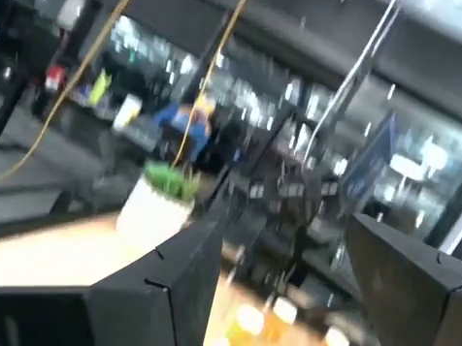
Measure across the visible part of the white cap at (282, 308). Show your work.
Actual size ≈ 4.7 cm
Edge pixels: (275, 305), (295, 315)
Apparent size = √((295 - 275)² + (315 - 305)²) = 22 px
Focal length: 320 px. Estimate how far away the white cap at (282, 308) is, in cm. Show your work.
Depth = focal length · actual size / apparent size = 320 · 4.7 / 22 = 68.4 cm
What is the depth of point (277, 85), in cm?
270.0
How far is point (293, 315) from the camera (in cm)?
62.9
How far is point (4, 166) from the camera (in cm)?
228.9
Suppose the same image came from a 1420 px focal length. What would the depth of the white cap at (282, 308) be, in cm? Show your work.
Depth = focal length · actual size / apparent size = 1420 · 4.7 / 22 = 303.4 cm
